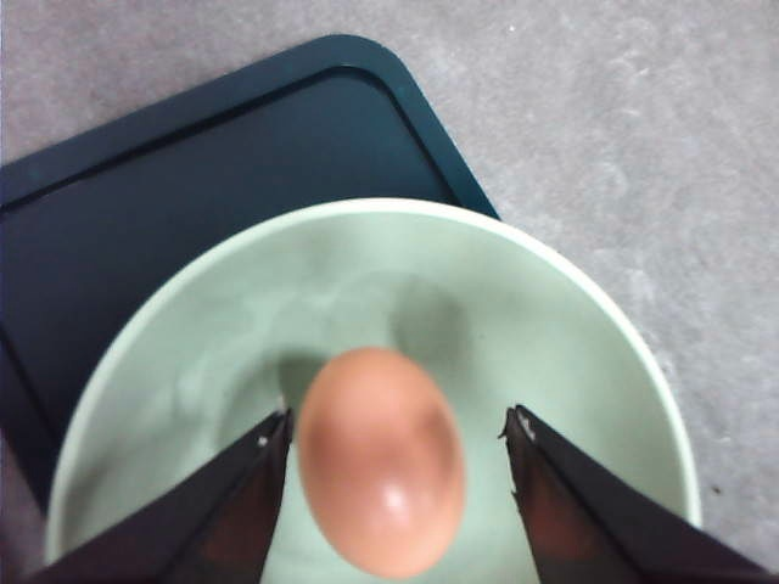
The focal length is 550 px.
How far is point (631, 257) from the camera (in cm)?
21.0
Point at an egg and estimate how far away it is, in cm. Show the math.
Position in the image: (381, 460)
Edges: (302, 481), (459, 445)
Apparent size = sqrt((459 - 302)^2 + (481 - 445)^2) = 161 px
Physical size: about 3.8 cm
Distance from the camera = focal length * physical size / apparent size = 550 * 3.8 / 161 = 13.0 cm
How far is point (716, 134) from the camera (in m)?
0.229
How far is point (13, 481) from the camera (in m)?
0.160
